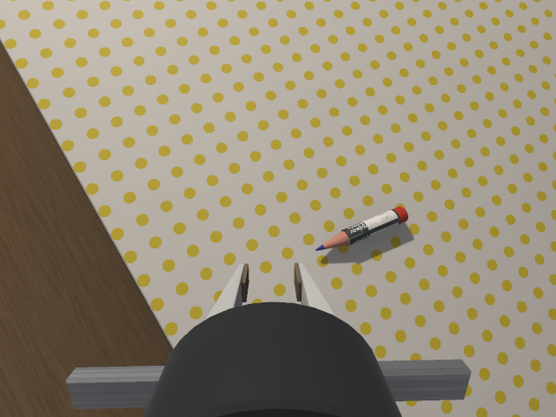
Distance of the marker at <367, 228> from the lens in meters?
0.260
what is distance of the spot at <201, 278> to the camera
Answer in meters.
0.253
Let me know the depth of the spot at <259, 175>. Answer in meters.
0.276
